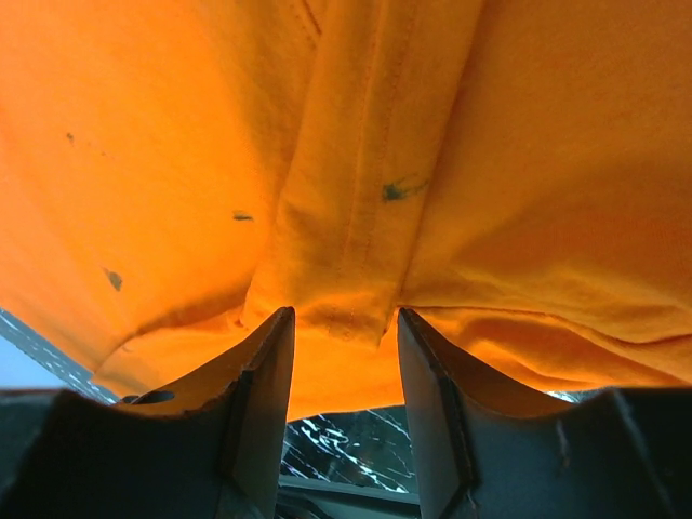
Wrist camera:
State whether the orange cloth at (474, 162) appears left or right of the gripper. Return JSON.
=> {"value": "right"}
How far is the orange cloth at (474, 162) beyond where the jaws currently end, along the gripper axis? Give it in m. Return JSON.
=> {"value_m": 0.005}
